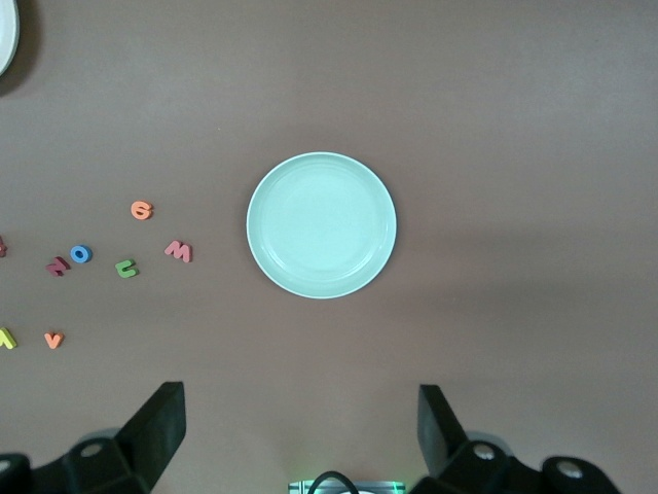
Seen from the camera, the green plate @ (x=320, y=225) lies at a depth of 550 millimetres.
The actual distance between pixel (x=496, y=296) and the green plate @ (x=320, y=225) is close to 276 millimetres.
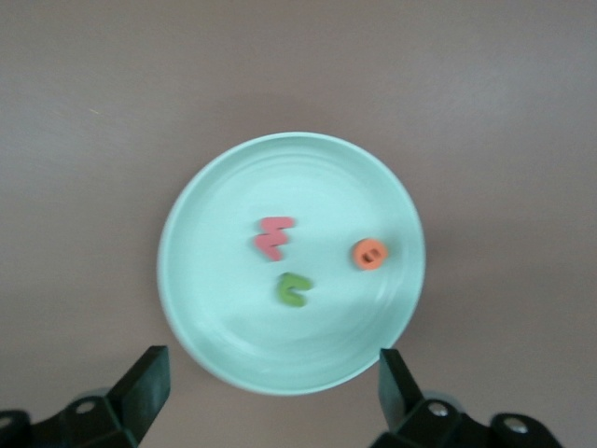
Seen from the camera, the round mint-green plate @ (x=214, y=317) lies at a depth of 280 millimetres.
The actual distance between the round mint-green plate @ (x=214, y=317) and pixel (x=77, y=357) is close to 109 millimetres.
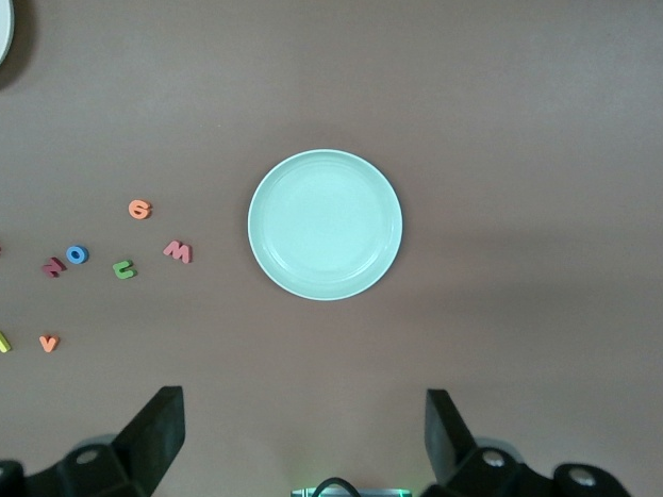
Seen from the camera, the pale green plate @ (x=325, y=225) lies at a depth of 552 millimetres.
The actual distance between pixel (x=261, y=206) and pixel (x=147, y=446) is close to 430 millimetres.
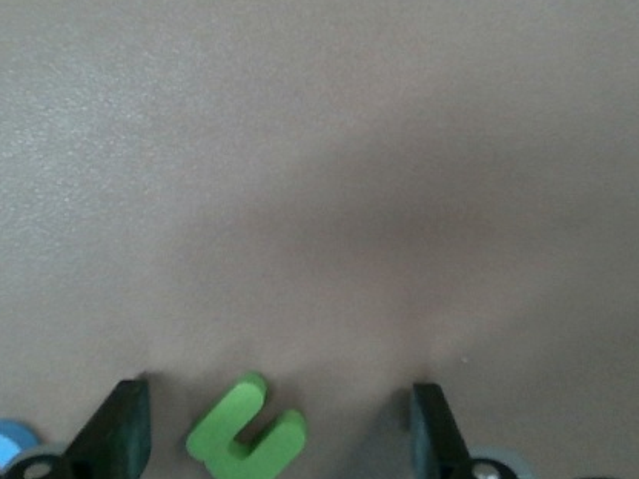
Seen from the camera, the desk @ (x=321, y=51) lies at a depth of 149 millimetres.
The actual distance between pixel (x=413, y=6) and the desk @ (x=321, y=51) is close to 26 millimetres.
